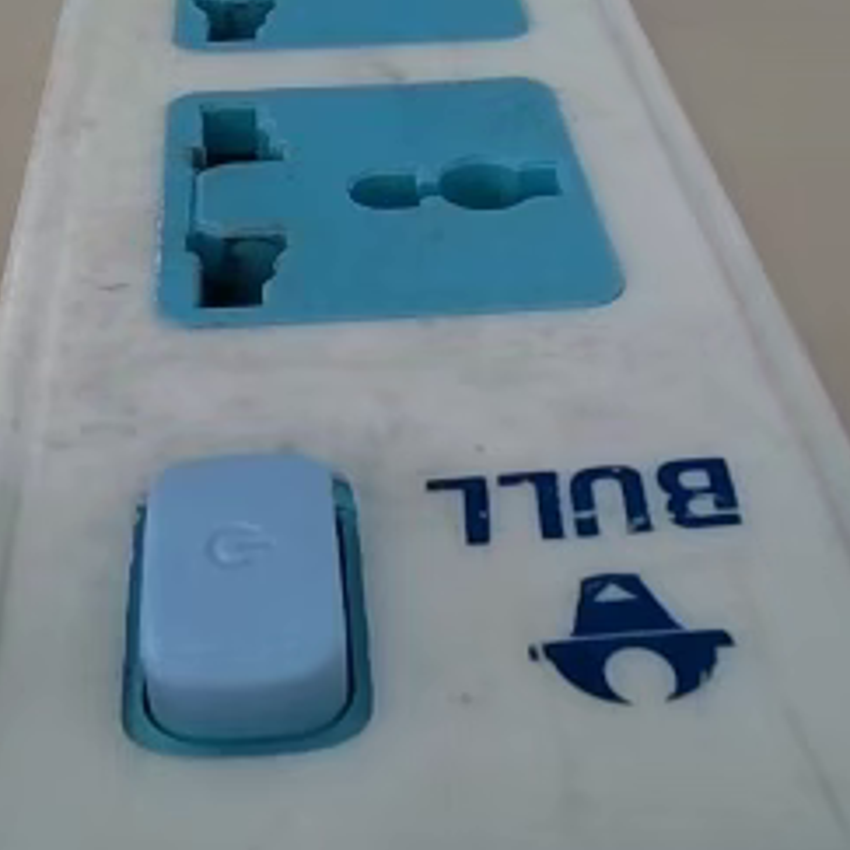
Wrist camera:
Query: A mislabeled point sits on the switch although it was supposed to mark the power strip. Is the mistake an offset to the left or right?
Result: left
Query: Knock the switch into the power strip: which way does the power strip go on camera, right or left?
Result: right
